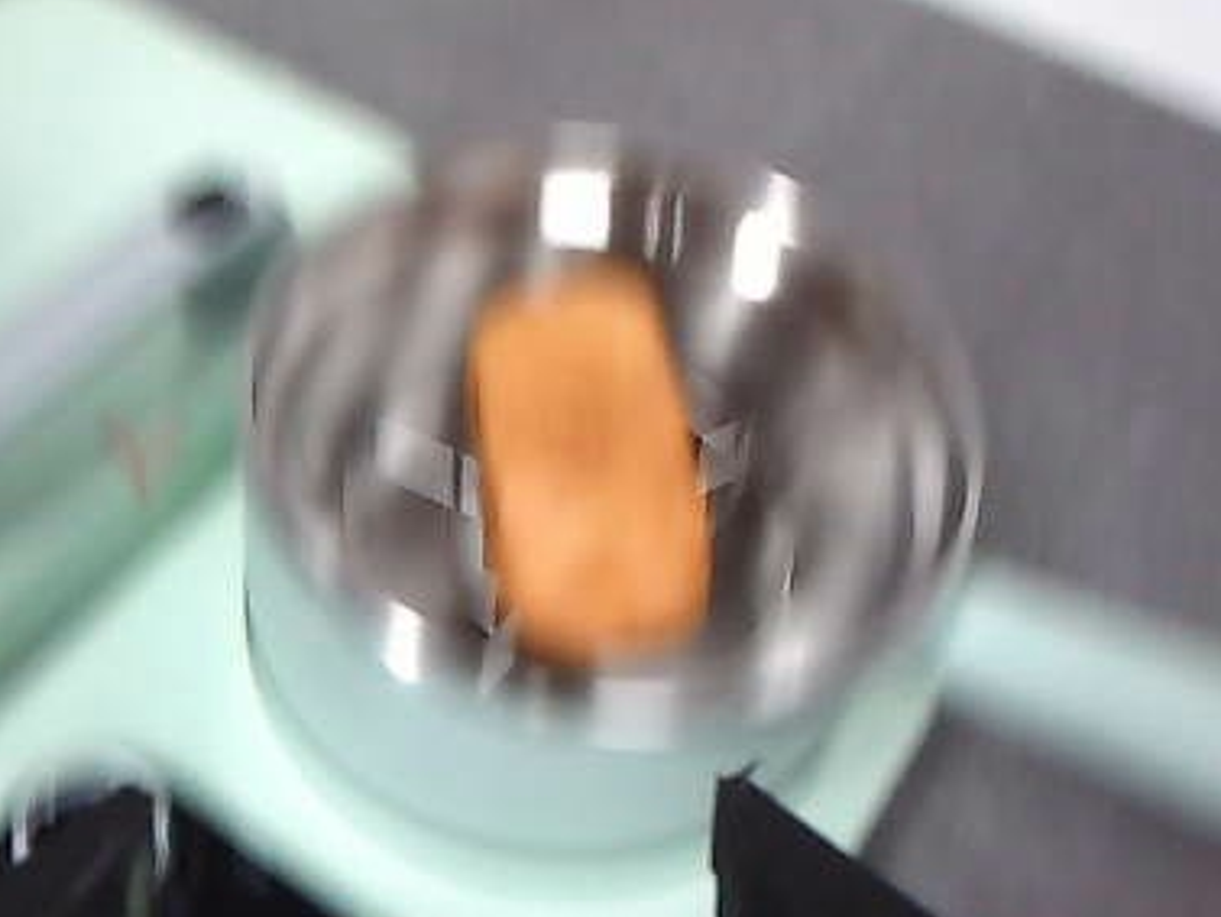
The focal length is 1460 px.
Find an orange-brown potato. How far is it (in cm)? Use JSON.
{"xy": [587, 468], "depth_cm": 31.1}
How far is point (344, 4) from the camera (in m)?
0.61
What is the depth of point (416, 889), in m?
0.33
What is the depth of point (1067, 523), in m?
0.48
